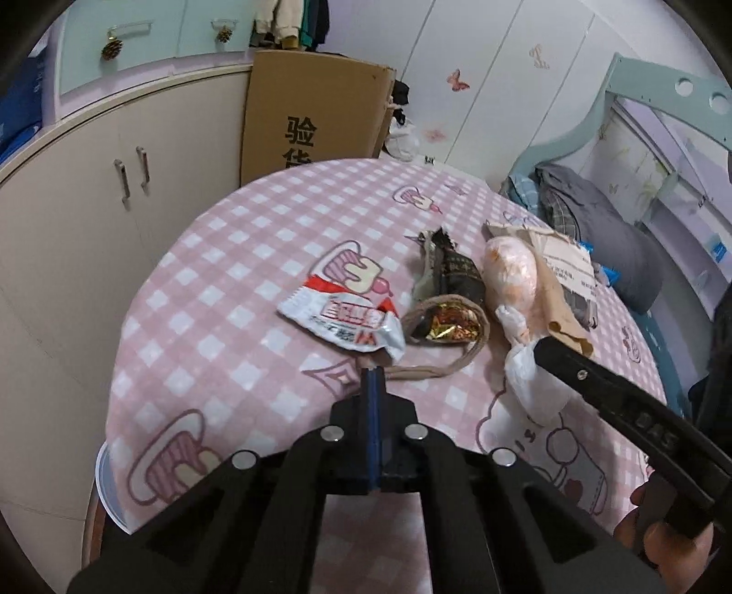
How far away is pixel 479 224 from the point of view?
0.940 feet

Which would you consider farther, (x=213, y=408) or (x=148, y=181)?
(x=148, y=181)

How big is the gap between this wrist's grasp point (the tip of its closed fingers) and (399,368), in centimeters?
2.1

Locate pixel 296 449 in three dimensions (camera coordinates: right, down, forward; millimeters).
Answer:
(-21, 41, 72)

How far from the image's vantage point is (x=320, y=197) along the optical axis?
0.765 ft

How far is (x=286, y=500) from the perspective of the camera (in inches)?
2.06

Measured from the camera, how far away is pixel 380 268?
192 millimetres

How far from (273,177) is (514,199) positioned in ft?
4.874

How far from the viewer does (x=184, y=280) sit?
0.467 ft

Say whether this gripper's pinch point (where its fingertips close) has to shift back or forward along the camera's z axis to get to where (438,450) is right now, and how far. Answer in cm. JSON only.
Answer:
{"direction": "back", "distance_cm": 5.9}

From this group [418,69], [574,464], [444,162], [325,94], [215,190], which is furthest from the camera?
[444,162]

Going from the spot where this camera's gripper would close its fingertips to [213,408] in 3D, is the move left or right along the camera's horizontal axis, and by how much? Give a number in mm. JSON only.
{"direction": "left", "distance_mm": 68}

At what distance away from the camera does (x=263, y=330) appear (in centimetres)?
13.8

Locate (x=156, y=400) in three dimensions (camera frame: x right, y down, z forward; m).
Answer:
(-0.097, 0.044, 0.097)

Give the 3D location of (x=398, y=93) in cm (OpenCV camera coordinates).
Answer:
(14.7, -101.2, 105.9)

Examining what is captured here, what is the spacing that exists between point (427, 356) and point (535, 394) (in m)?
0.069

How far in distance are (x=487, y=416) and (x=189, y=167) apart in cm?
87.2

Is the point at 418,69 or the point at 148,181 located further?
the point at 418,69

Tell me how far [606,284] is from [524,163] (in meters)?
1.437

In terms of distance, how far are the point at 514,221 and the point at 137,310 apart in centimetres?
40.8

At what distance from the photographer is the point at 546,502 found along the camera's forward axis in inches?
1.83

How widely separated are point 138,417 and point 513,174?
178.6 cm

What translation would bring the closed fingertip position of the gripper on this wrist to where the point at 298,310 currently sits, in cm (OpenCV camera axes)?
(-3.8, -3.2, 2.2)

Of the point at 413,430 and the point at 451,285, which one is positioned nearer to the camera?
the point at 413,430

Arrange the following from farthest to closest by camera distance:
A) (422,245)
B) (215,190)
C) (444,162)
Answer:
(444,162) → (215,190) → (422,245)

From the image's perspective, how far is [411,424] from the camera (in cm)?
9.0

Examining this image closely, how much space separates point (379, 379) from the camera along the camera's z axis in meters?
0.113
